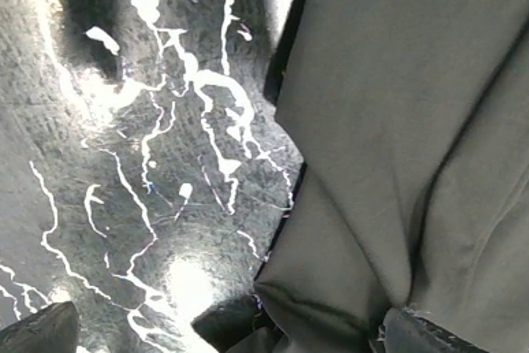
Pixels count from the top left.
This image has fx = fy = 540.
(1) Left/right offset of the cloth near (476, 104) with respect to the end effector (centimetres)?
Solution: 9.4 centimetres right
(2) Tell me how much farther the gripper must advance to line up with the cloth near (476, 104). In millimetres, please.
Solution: 95 millimetres
